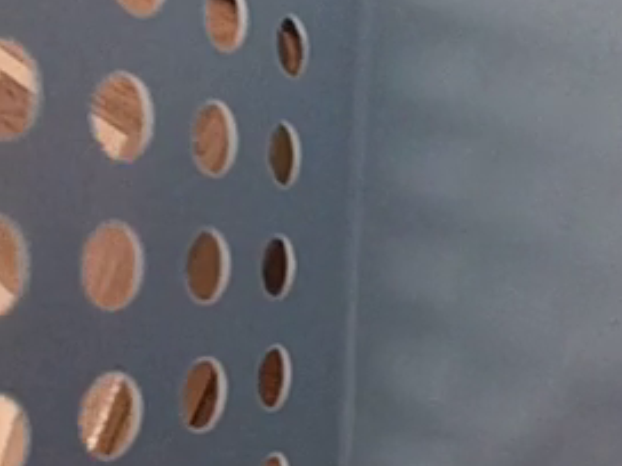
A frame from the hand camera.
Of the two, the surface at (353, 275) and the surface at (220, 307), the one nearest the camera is the surface at (220, 307).
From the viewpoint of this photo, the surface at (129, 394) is 3 inches away.
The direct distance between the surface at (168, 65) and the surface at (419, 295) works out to 2 inches.
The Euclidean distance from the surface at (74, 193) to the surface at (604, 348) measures 3 inches.
